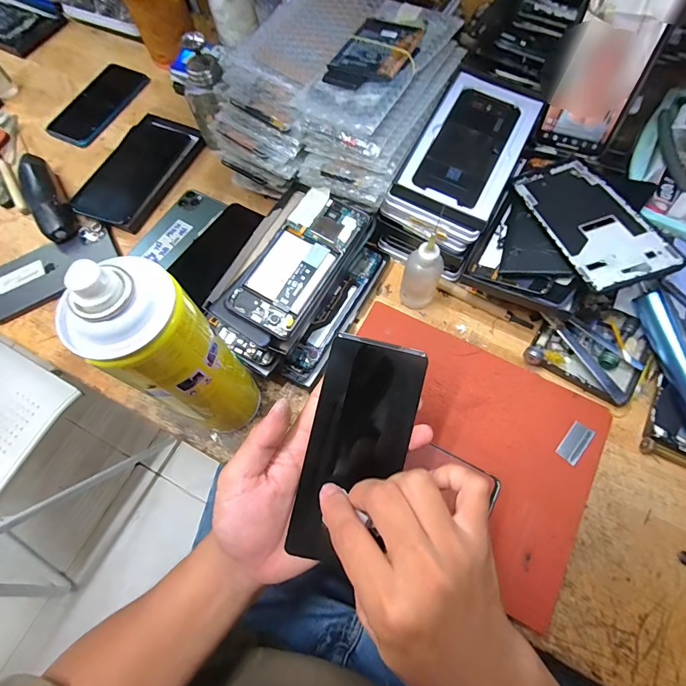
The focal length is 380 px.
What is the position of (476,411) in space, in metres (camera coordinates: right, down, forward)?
(0.129, 0.066, 0.368)

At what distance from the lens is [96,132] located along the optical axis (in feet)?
1.727

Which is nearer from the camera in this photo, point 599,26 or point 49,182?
point 599,26

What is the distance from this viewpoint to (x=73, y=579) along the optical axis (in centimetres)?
93.3

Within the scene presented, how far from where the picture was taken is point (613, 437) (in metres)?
0.356

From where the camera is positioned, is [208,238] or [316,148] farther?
[208,238]

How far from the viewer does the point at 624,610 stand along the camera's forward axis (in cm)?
30.6

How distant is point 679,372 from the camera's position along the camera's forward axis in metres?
0.344

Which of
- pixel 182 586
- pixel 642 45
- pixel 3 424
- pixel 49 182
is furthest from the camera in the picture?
pixel 3 424

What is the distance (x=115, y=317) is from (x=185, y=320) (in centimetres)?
3.5

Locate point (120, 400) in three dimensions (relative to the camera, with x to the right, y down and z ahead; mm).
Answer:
(-228, 59, 390)

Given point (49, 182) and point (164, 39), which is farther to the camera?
point (164, 39)

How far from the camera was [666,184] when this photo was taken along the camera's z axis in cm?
39.2

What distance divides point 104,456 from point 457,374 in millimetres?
1034

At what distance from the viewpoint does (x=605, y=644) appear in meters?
0.299

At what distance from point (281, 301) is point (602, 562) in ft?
1.169

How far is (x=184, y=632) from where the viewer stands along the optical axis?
10.97 inches

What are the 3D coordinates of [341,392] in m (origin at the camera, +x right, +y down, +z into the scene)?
(-0.001, 0.036, 0.274)

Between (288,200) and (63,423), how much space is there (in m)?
1.032

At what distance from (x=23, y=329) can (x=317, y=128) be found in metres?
0.388

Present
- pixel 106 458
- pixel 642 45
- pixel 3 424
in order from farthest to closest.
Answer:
pixel 106 458 > pixel 3 424 > pixel 642 45

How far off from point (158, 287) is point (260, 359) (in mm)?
172

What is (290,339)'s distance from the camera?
1.155 ft
